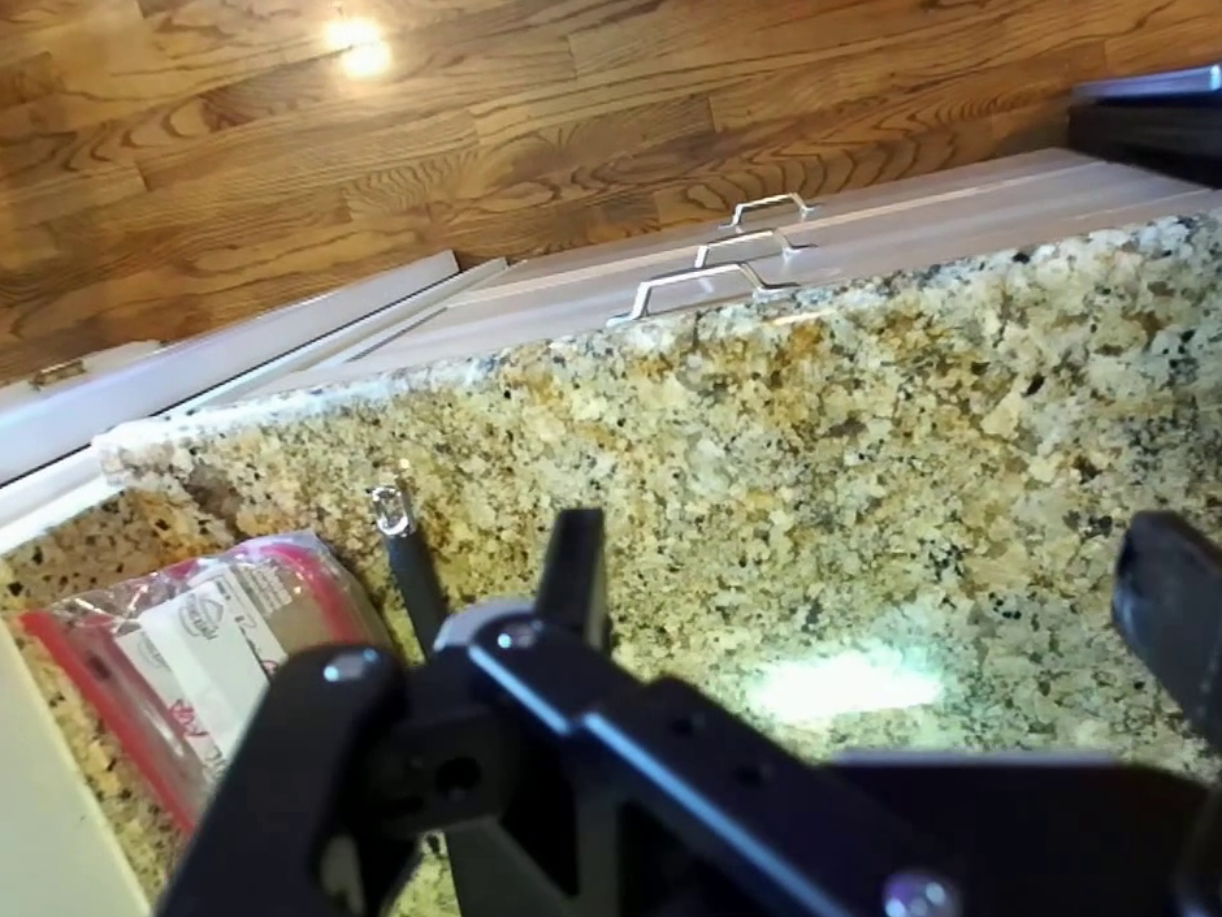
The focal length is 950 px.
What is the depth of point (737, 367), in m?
0.518
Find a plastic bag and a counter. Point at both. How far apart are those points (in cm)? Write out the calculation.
Plastic bag: pixel (217, 639), depth ~ 54.5 cm
Counter: pixel (957, 390), depth ~ 50.4 cm
Difference in the image plane ~ 43.3 cm
Depth difference = 54.5 - 50.4 = 4.1 cm
Distance = sqrt(difference in the image plane**2 + depth difference**2) = sqrt(43.3**2 + 4.1**2) = 43.5 cm
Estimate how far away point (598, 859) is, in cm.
9.9
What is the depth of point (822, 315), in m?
0.502
